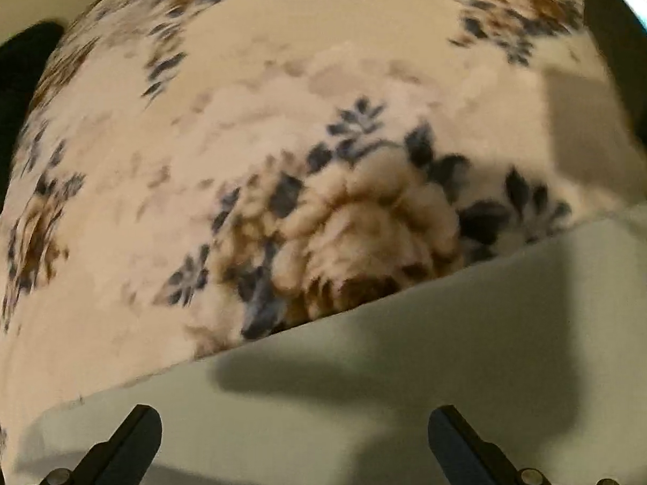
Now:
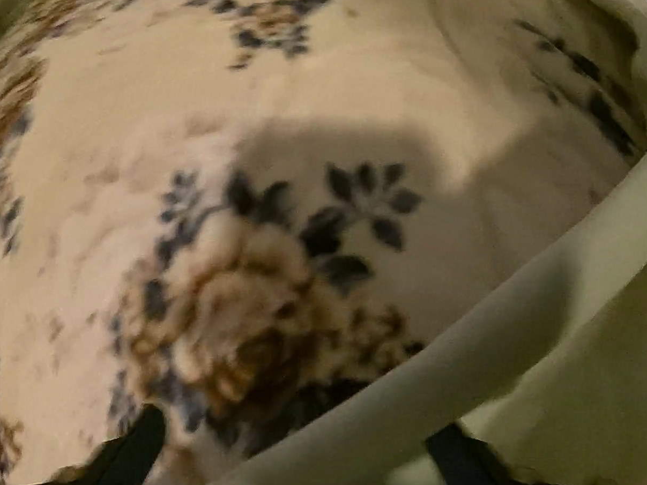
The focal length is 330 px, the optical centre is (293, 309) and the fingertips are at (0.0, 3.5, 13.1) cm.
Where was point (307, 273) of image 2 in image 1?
[452, 248]
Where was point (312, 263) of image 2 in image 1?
[460, 242]
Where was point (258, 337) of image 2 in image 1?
[374, 281]
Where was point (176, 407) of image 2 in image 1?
[249, 304]
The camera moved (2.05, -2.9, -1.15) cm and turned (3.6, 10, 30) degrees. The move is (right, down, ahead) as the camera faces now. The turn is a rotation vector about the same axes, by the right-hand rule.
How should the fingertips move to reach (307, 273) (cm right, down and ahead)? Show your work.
Same point in image 1: (452, 248)
Lens distortion: too large to triangulate
Depth ≈ 16.3 cm
Right of the camera = (x - centre x) · depth / focal length = (307 - 293) · 16.3 / 330 = 0.7 cm
Down from the camera = (y - centre y) · depth / focal length = (273 - 309) · 16.3 / 330 = -1.8 cm
Offset = (right, down, depth) - fingertips = (0.7, -1.8, 16.3) - (0.0, 3.5, 13.1) = (0.7, -5.3, 3.2) cm
Between the fingers? no
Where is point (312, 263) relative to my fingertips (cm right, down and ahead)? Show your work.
Same point in image 1: (460, 242)
Lens distortion: too large to triangulate
Depth ≈ 16.2 cm
Right of the camera = (x - centre x) · depth / focal length = (312 - 293) · 16.2 / 330 = 0.9 cm
Down from the camera = (y - centre y) · depth / focal length = (263 - 309) · 16.2 / 330 = -2.3 cm
Offset = (right, down, depth) - fingertips = (0.9, -2.3, 16.2) - (0.0, 3.5, 13.1) = (0.9, -5.8, 3.1) cm
Between the fingers? no
